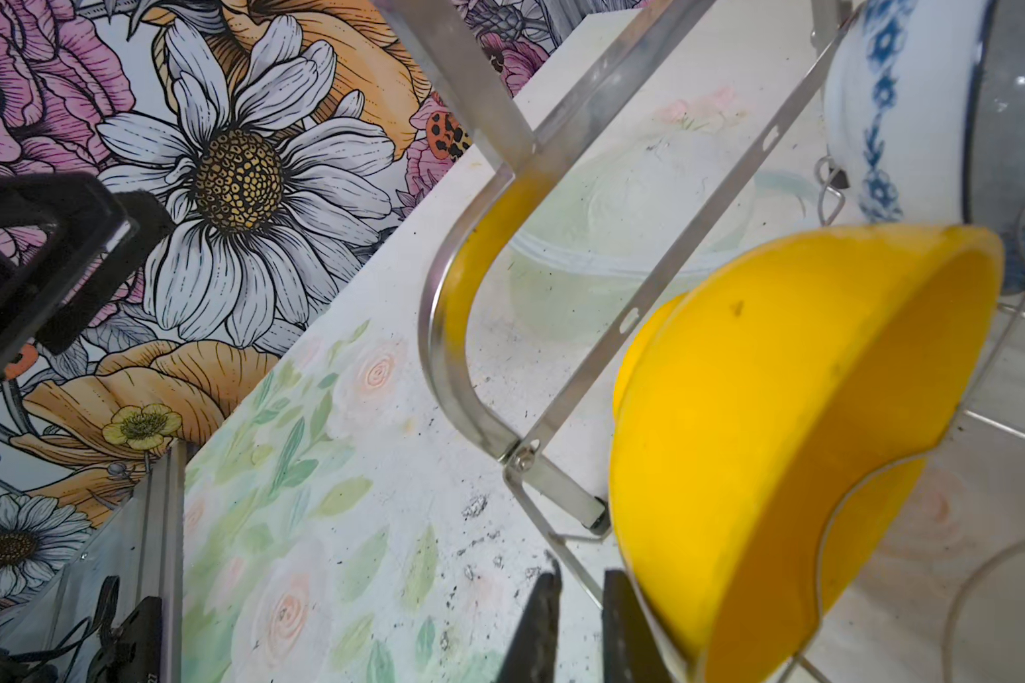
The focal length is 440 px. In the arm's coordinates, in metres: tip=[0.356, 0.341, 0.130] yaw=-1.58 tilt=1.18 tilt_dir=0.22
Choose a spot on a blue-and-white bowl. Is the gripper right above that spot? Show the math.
Blue-and-white bowl: at (920, 94)
Spot straight below the gripper: (718, 645)
Offset right in the picture: about 0.094 m
Offset up in the picture: about 0.080 m
Picture right, in the arm's axes = (cos(yaw), sin(yaw)) = (cos(-1.58), sin(-1.58)) = (-0.009, -1.000)
Picture up, in the arm's axes = (-sin(yaw), cos(yaw)) = (1.000, -0.009)
Move = offset right * picture right + offset up * picture up = 0.094 * (-0.009, -1.000) + 0.080 * (1.000, -0.009) = (0.079, -0.095) m
Target = tip + move = (0.356, 0.341) + (0.079, -0.095) = (0.435, 0.246) m
Distance to move = sqrt(0.079^2 + (-0.095)^2) = 0.124 m
Lined up (within 0.02 m)? 0.124 >= 0.02, so no
